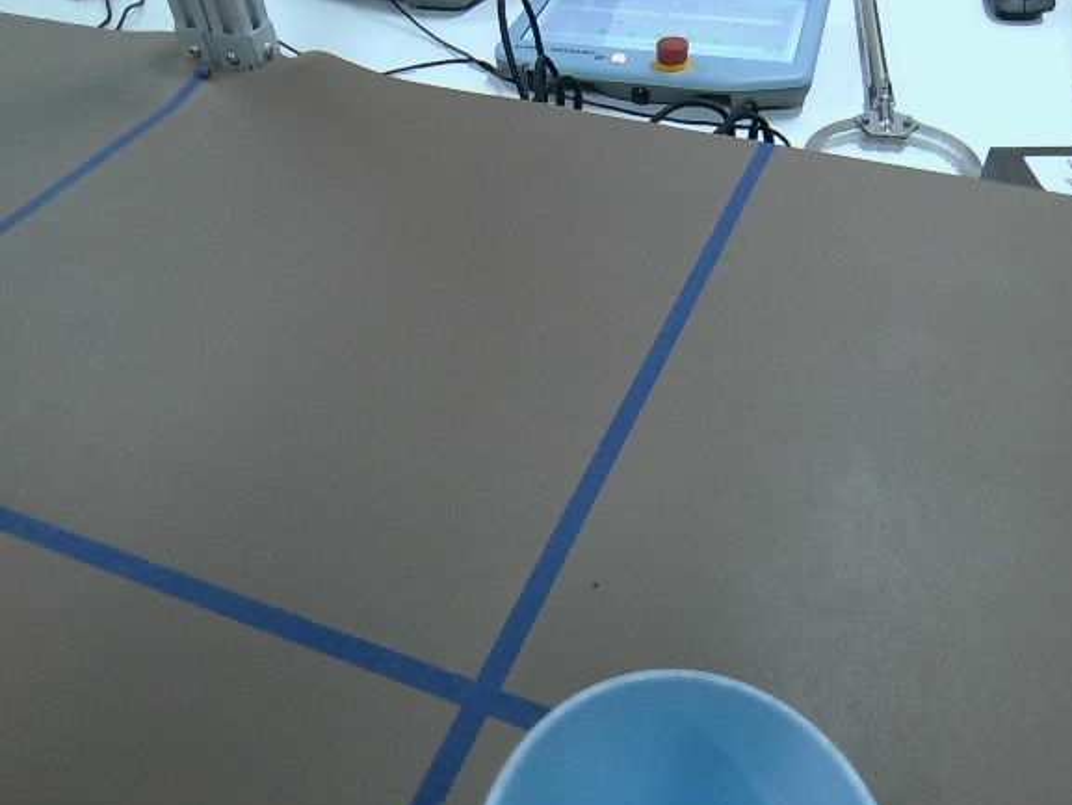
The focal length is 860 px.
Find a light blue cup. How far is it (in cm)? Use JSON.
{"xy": [675, 779], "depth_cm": 17.2}
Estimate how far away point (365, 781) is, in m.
0.282
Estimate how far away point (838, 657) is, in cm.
30.7
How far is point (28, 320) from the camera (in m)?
0.446
